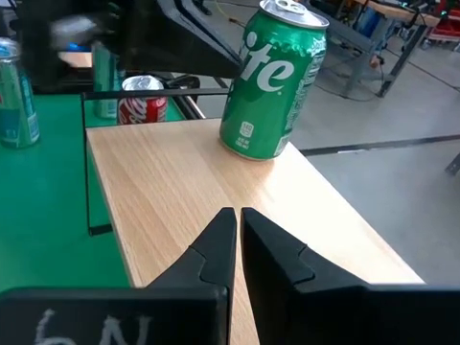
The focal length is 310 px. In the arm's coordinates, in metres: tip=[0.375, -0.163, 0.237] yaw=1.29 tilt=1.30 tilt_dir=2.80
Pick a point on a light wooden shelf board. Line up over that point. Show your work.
Light wooden shelf board: at (195, 182)
Going straight down, the gripper lands: below the image
Offset right in the image ≈ -0.008 m
Offset up in the image ≈ 0.123 m
Image right, in the arm's axes = (cos(yaw), sin(yaw)) = (cos(1.29), sin(1.29)) = (0.277, 0.961)
Image up, in the arm's axes = (-sin(yaw), cos(yaw)) = (-0.961, 0.277)
Move = offset right × image right + offset up × image up = -0.008 × (0.277, 0.961) + 0.123 × (-0.961, 0.277) = (-0.120, 0.026) m
Target = tip + move = (0.375, -0.163) + (-0.120, 0.026) = (0.255, -0.137) m
Distance to move = √((-0.120)² + 0.026²) = 0.123 m
Lined up before the move (within 0.02 m)? 0.123 ≥ 0.02, so no
